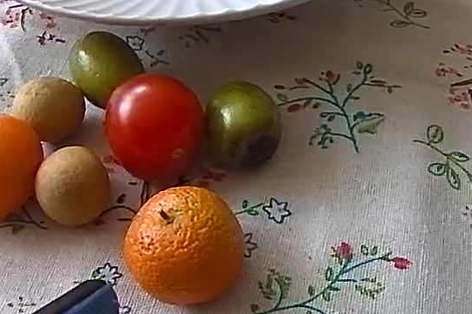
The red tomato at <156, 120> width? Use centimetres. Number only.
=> 3.4
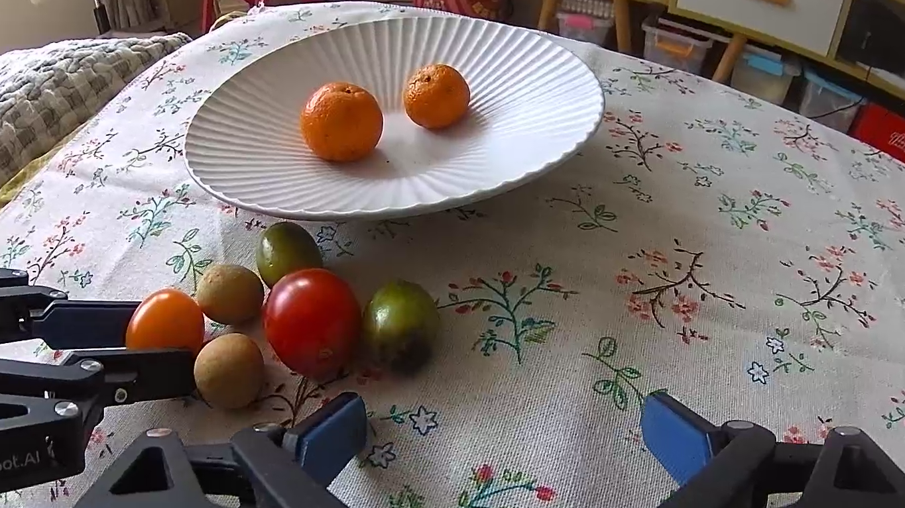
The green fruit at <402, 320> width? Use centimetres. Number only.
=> 2.4
